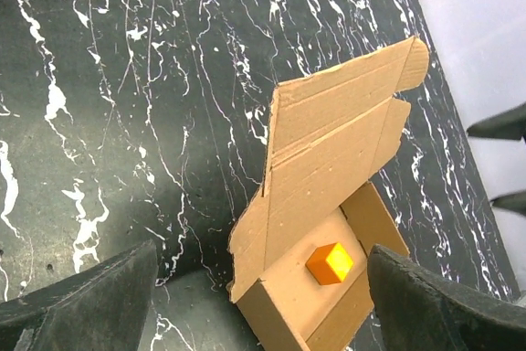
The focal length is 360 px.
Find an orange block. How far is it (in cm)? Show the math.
Pixel: (329, 263)
Edges: (318, 247), (343, 281)
Size in the image = sqrt((343 - 318)^2 + (281 - 247)^2) = 42 px
Actual size ≈ 4.2 cm
Depth = focal length * actual size / size in the image = 360 * 4.2 / 42 = 36.0 cm
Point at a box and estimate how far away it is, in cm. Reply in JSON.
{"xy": [337, 118], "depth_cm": 24.1}
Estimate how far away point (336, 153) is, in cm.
26.8
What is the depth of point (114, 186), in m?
0.26
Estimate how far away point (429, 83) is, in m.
0.66
